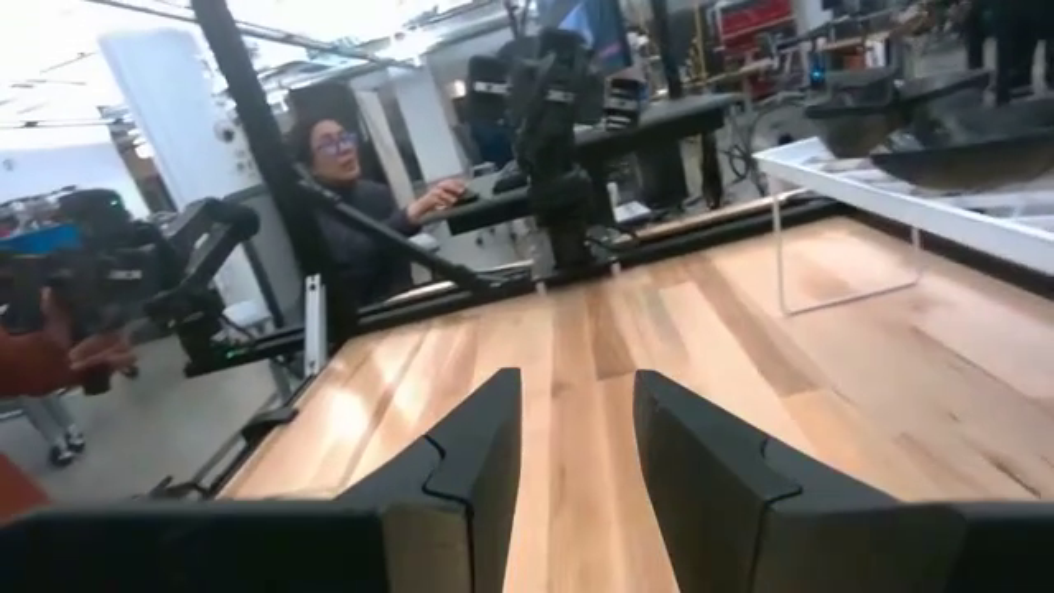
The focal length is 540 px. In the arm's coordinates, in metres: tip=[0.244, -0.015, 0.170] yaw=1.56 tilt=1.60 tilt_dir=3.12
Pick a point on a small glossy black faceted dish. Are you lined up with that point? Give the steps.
Small glossy black faceted dish: at (982, 149)
Where the gripper would land, going straight down: below the image
Error right in the image ~ 0.209 m
Error up in the image ~ 0.164 m
Image right, in the arm's axes = (cos(yaw), sin(yaw)) = (cos(1.56), sin(1.56)) = (0.011, 1.000)
Image up, in the arm's axes = (-sin(yaw), cos(yaw)) = (-1.000, 0.011)
Move = error right * image right + error up * image up = 0.209 * (0.011, 1.000) + 0.164 * (-1.000, 0.011) = (-0.162, 0.211) m
Target = tip + move = (0.244, -0.015) + (-0.162, 0.211) = (0.082, 0.196) m
Distance to move = sqrt((-0.162)**2 + 0.211**2) = 0.266 m
Lined up (within 0.02 m)? 0.266 >= 0.02, so no
